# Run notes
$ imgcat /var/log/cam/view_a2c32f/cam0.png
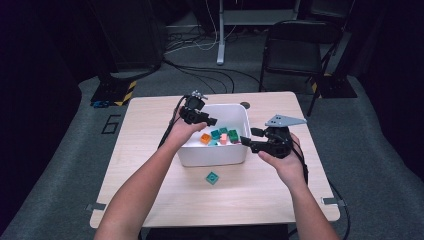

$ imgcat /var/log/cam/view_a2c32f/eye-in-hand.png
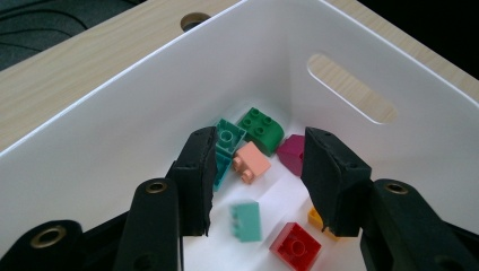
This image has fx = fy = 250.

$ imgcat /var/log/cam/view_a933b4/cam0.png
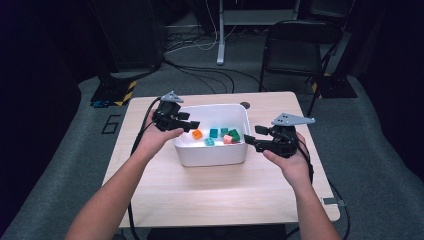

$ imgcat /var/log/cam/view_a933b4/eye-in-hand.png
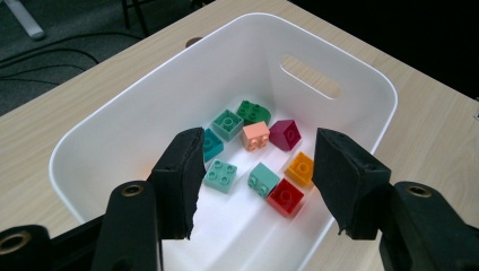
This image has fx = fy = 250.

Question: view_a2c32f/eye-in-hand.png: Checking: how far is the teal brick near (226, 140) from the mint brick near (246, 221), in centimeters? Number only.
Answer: 8.4

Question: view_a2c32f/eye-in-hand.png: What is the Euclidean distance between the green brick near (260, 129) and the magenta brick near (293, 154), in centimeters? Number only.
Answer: 4.4

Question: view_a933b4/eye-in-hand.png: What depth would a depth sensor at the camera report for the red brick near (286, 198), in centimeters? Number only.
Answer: 29.3

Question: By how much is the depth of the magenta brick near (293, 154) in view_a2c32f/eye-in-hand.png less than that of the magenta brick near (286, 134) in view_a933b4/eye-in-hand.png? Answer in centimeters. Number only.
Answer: 8.0

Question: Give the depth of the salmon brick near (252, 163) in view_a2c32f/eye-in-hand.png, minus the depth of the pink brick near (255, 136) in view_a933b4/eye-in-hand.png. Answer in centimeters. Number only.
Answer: -8.2

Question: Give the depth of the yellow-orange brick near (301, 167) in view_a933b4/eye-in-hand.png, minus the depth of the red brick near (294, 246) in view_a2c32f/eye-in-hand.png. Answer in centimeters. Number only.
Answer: 8.9

